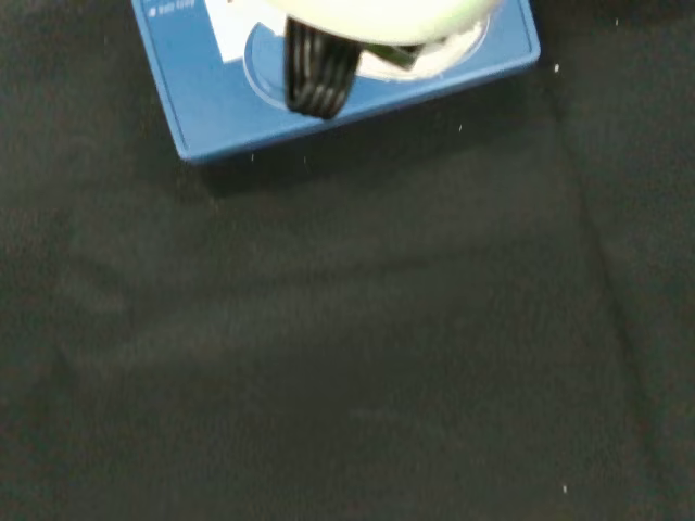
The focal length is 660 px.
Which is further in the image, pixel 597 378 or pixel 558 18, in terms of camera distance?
pixel 558 18

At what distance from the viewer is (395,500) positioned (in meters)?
0.253

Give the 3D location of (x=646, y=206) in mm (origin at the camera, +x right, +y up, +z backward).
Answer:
(126, 23, -285)

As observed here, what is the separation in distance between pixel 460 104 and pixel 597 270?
0.096m

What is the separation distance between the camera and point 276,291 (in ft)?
0.929

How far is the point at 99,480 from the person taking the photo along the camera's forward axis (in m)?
0.262

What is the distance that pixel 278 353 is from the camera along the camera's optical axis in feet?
0.900

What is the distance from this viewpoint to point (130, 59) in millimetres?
325

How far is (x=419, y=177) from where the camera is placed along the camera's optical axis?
0.296 meters

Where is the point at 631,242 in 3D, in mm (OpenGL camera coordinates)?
(118, 8, -280)

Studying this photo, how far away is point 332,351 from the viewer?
27.3 cm

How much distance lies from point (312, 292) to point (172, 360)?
0.211ft

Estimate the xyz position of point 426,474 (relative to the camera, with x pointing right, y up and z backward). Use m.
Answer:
(0.029, -0.082, -0.255)

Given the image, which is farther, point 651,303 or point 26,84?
point 26,84

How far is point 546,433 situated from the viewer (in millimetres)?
257

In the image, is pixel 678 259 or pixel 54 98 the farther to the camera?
pixel 54 98

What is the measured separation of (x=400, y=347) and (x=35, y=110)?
0.208 meters

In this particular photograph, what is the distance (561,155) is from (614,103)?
3.6 centimetres

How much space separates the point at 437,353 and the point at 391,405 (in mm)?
28

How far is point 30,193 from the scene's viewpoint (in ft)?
1.003

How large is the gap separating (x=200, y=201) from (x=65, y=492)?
131mm
